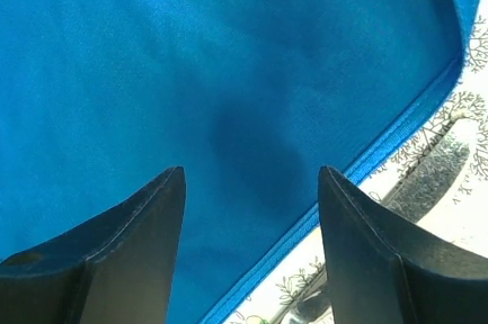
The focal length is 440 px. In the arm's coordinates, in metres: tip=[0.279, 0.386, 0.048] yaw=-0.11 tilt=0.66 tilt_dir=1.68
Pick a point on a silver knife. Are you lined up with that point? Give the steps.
Silver knife: pixel (437, 177)
Going straight down, the gripper lands at: (262, 152)
Offset right in the picture ≈ 0.068 m
Offset up in the picture ≈ -0.007 m
Picture right, in the arm's axes = (cos(yaw), sin(yaw)) = (cos(-0.11), sin(-0.11)) = (0.994, -0.110)
Picture up, in the arm's axes = (-sin(yaw), cos(yaw)) = (0.110, 0.994)
Move = offset right × picture right + offset up × picture up = 0.068 × (0.994, -0.110) + (-0.007) × (0.110, 0.994) = (0.067, -0.014) m
New position = tip + move = (0.279, 0.386) + (0.067, -0.014) = (0.346, 0.372) m
Length of the move = √(0.067² + (-0.014)²) = 0.068 m
Lined up (within 0.02 m)? 0.068 ≥ 0.02, so no
